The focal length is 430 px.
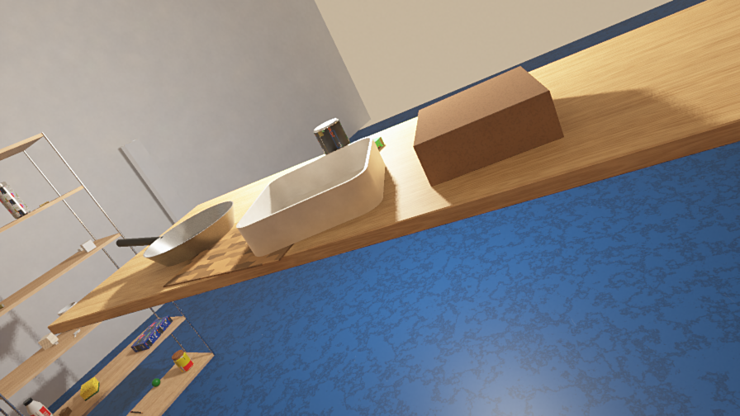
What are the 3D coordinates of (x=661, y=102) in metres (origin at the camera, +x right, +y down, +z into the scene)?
(0.406, -0.146, 0.598)

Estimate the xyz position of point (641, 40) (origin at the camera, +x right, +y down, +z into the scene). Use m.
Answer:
(0.558, -0.344, 0.886)

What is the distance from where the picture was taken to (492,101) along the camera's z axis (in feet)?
2.309

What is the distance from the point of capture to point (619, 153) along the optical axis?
20.88 inches

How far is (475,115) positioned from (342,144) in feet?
1.278

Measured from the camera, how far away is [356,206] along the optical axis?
726 millimetres

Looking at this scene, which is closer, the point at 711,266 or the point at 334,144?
the point at 334,144

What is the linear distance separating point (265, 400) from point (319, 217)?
4.044 ft

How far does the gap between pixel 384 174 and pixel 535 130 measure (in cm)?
31.7

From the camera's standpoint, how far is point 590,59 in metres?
0.933

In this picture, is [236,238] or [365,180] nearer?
[365,180]

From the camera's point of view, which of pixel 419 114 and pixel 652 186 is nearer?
pixel 419 114

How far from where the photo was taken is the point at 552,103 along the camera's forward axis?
625 mm

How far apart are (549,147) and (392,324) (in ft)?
4.069

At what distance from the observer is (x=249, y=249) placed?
0.842 metres

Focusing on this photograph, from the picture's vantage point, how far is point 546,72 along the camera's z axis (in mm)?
1005

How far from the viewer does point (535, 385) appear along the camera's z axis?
120.0 cm
